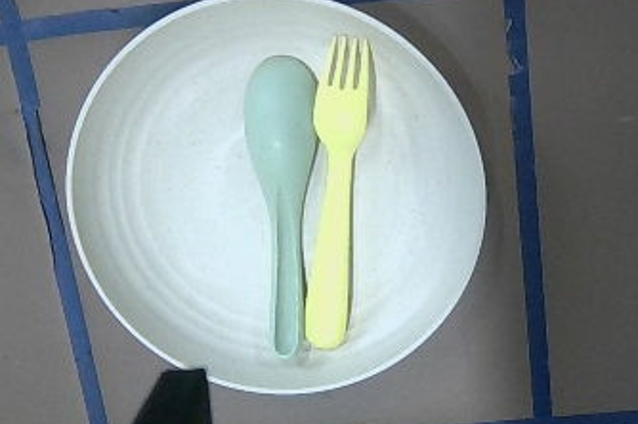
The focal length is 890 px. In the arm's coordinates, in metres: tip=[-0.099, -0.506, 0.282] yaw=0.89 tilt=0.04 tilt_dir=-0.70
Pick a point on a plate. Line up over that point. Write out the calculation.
Plate: at (170, 228)
Going straight down, the gripper lands at: (450, 116)
Offset right in the image ~ -0.143 m
Offset up in the image ~ -0.058 m
Image right, in the arm's axes = (cos(yaw), sin(yaw)) = (cos(0.89), sin(0.89)) = (0.629, 0.777)
Image up, in the arm's axes = (-sin(yaw), cos(yaw)) = (-0.777, 0.629)
Move = offset right * image right + offset up * image up = -0.143 * (0.629, 0.777) + (-0.058) * (-0.777, 0.629) = (-0.045, -0.148) m
Target = tip + move = (-0.099, -0.506) + (-0.045, -0.148) = (-0.144, -0.654) m
Distance to move = sqrt((-0.045)**2 + (-0.148)**2) = 0.155 m
Already lined up (within 0.02 m)? 0.155 >= 0.02, so no
